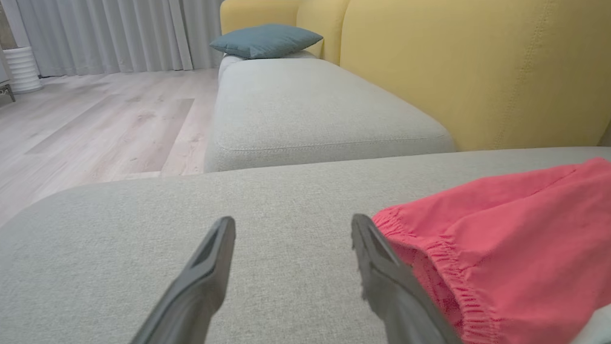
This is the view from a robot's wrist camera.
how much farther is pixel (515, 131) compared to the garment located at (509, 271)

0.45 m

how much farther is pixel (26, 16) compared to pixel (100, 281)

2.66 m

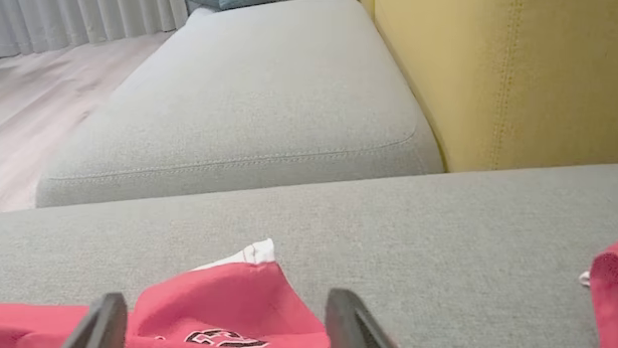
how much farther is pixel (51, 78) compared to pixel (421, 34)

2.04 m

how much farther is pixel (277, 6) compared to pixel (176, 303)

1.27 m

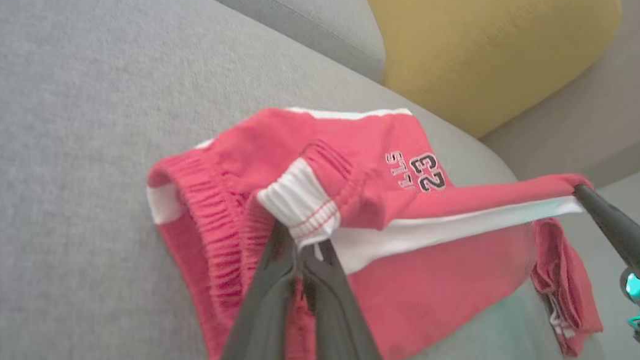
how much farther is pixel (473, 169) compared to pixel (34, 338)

0.36 m

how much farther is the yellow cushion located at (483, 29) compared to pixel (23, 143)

0.43 m

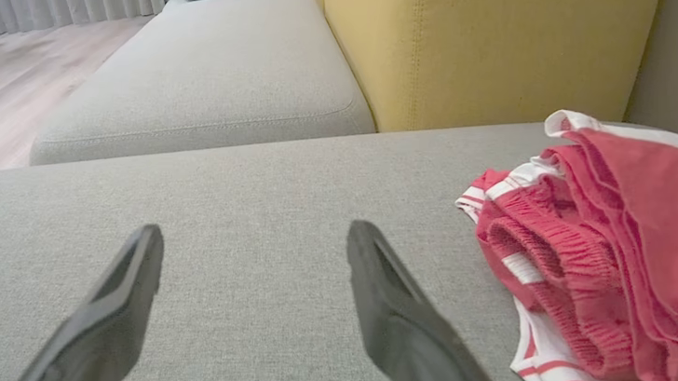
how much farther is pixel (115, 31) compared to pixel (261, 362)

2.79 m

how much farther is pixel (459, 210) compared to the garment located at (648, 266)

0.16 m

